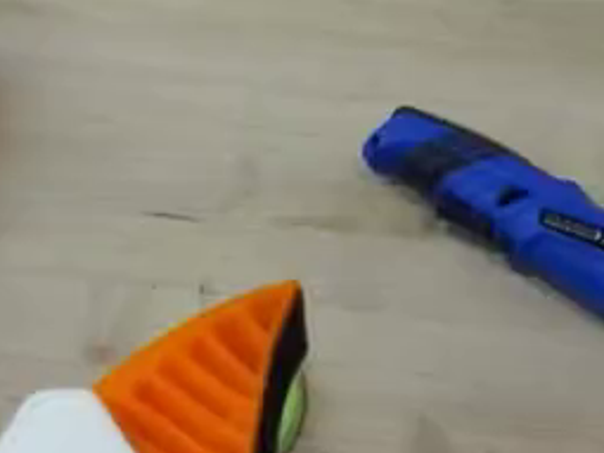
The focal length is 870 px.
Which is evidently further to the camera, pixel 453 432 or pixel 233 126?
pixel 233 126

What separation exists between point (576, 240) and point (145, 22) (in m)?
0.307

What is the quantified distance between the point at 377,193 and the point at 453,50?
101 millimetres

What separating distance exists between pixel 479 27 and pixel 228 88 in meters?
0.157

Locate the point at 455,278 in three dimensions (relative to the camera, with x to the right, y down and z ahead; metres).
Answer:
(0.088, 0.030, 0.490)

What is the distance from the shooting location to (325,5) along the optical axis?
0.551m

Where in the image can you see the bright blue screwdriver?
[538,221]

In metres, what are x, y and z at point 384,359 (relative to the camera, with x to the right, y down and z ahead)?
(0.047, 0.075, 0.486)

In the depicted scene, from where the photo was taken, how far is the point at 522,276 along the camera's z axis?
0.481 m

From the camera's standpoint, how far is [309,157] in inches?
20.75

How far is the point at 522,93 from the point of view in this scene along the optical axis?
1.672ft

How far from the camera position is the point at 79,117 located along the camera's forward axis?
0.565m

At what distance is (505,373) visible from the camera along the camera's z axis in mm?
470

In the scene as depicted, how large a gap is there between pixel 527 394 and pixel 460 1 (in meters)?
0.245

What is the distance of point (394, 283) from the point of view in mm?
497

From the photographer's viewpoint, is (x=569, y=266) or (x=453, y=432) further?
(x=453, y=432)

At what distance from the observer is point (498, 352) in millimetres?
474

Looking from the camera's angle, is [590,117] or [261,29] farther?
[261,29]
